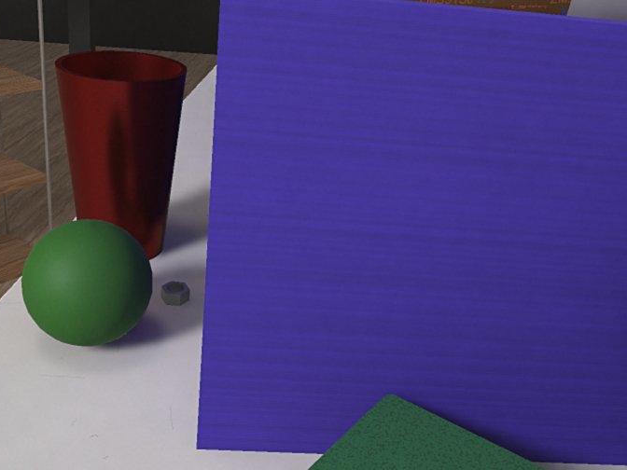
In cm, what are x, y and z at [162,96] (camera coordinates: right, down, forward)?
(-7.5, -6.9, 36.5)

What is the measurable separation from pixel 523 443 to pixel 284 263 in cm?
12.5

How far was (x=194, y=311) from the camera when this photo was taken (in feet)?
1.212

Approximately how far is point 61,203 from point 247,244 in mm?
1802

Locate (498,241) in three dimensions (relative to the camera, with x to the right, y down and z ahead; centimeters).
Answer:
(6.3, 0.2, 25.2)

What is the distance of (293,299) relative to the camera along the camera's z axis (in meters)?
0.255

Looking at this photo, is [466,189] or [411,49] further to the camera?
[466,189]

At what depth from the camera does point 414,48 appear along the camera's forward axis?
8.68 inches

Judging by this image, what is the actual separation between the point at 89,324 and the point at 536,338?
17.9 cm

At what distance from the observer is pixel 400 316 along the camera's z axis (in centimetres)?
26.2

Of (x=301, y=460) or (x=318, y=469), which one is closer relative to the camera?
(x=318, y=469)

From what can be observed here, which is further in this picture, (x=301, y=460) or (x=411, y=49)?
(x=301, y=460)

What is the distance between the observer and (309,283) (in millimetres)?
253

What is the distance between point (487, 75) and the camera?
226 millimetres

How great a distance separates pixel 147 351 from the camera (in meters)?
0.334

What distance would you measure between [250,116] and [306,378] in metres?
0.101

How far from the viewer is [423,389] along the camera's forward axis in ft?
0.908
